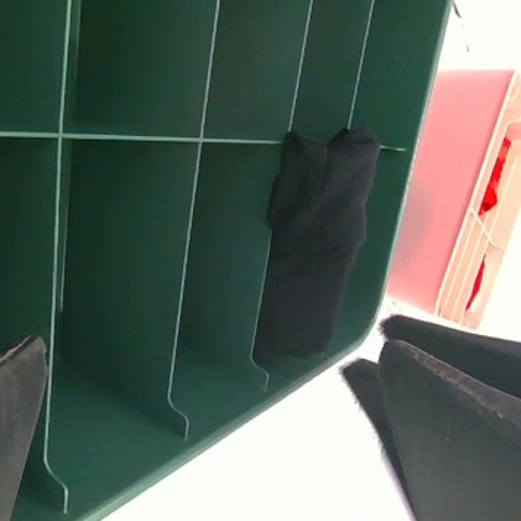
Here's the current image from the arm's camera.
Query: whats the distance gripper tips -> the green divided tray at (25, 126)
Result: roughly 7 centimeters
